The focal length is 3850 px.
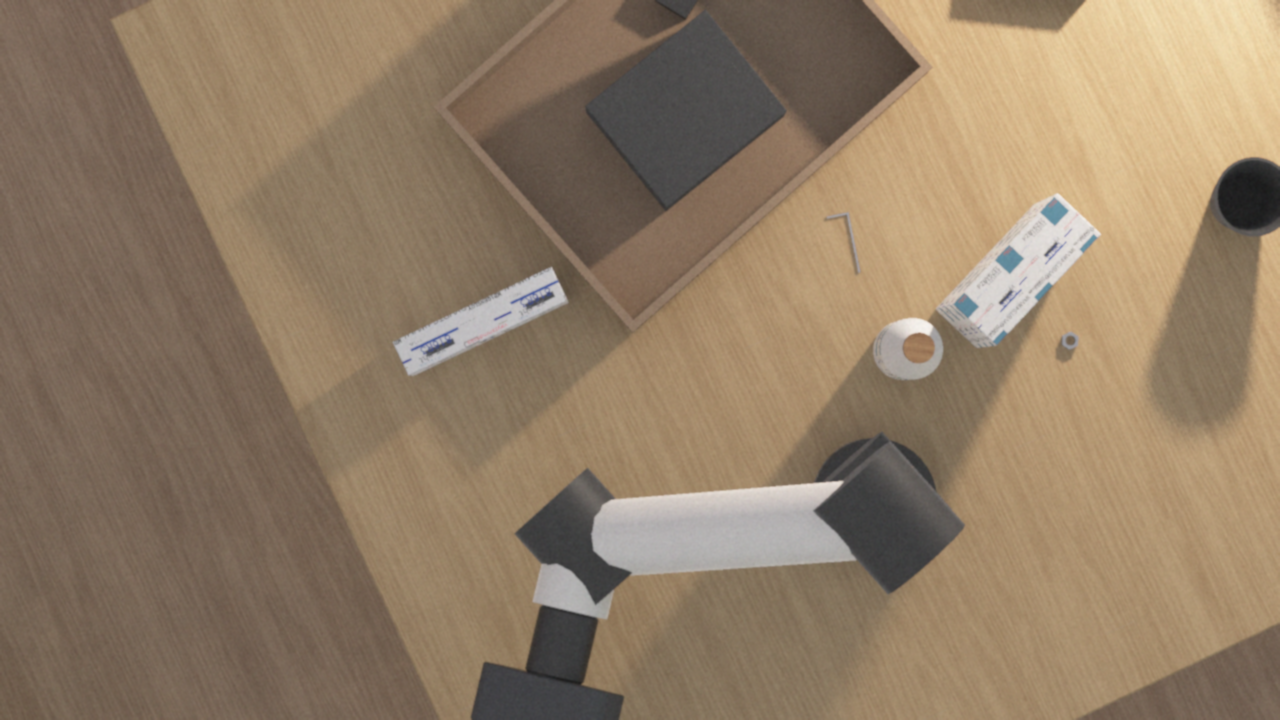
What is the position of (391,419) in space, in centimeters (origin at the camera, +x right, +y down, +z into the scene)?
(-25.3, 6.1, 391.6)

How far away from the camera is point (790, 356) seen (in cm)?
391.7

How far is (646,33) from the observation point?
3.917m

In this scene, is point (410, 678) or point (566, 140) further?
point (410, 678)

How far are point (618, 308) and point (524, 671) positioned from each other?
383 mm

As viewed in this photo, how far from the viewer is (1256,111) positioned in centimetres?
392.0

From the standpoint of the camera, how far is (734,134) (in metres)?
3.821

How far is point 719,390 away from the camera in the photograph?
154.21 inches

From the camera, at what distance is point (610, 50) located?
3917 mm

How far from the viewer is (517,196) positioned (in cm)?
384.3

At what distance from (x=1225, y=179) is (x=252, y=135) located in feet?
3.243

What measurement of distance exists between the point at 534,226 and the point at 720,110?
23.9 centimetres

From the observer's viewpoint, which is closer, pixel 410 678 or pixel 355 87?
pixel 355 87

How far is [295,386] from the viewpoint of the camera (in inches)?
154.20

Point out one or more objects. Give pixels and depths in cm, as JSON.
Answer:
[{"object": "box", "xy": [480, 322], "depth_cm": 383.0}, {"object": "cup", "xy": [1248, 197], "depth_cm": 391.5}]

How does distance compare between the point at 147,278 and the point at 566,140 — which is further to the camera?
the point at 147,278

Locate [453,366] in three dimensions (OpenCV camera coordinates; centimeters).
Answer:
(-19.0, 0.7, 391.7)

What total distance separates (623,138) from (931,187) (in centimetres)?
33.1
